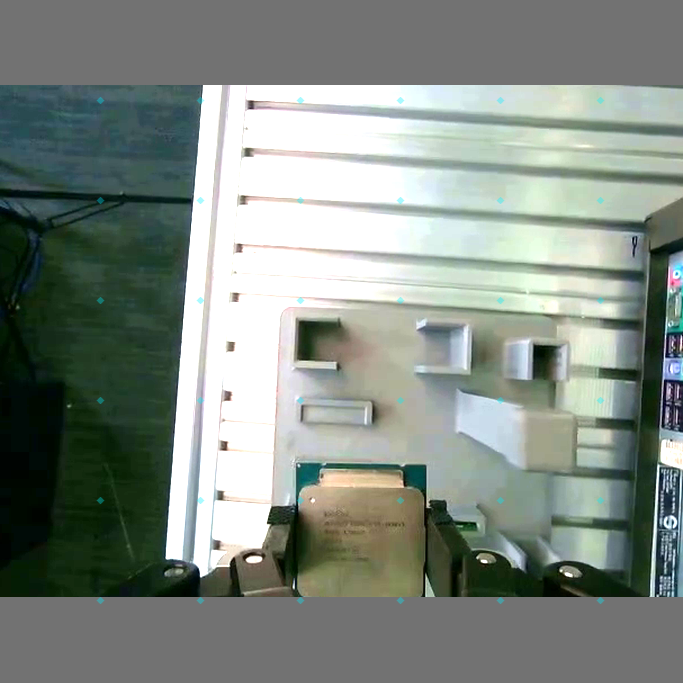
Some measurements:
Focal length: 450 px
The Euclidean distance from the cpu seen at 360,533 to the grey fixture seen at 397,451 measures 8.0 in.
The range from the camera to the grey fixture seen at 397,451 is 13.7 in.
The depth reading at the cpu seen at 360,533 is 5.8 in.
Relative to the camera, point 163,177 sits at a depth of 49.3 in.
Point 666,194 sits 14.3 in from the camera.
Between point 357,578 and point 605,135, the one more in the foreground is point 357,578.
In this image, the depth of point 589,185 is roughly 14.3 in.
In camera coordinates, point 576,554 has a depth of 13.8 in.
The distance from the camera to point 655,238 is 13.3 in.
